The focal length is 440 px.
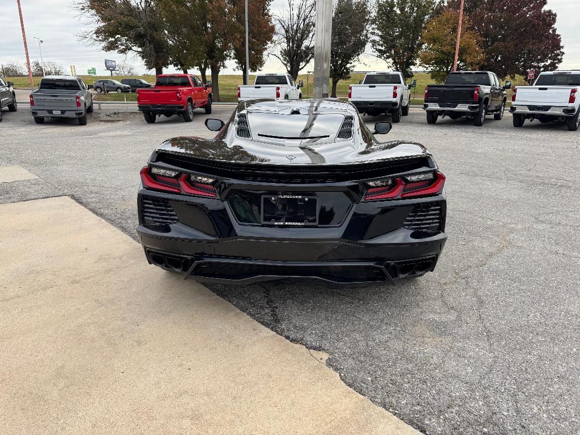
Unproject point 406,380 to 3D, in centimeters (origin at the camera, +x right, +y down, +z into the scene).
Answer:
(66, 93, 252)

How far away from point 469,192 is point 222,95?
41.3 m

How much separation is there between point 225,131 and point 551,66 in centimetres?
4986

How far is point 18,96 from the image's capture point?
37.2m

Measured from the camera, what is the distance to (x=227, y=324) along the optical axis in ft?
10.1

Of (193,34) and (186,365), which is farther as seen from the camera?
(193,34)

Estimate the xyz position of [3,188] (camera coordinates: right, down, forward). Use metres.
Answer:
(-4.40, -0.44, 6.81)

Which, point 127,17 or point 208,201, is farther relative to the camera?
point 127,17

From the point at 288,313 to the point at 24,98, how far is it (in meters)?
38.6

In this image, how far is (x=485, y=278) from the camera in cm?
387

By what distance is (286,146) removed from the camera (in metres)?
3.29

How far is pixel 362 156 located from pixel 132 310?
200 cm

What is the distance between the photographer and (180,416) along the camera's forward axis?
2250 mm

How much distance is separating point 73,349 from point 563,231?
5125 millimetres

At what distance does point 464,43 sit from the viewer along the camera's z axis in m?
34.2

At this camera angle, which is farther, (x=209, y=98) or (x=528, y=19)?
(x=528, y=19)

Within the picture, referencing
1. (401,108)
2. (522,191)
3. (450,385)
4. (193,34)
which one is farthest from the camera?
(193,34)

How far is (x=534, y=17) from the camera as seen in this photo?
137ft

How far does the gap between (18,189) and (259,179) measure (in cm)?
563

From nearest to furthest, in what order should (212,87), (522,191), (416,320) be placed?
(416,320) < (522,191) < (212,87)

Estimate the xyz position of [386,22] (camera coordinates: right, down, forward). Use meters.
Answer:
(9.11, -18.41, 41.78)

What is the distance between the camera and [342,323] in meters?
3.13

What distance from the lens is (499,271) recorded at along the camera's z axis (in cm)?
404
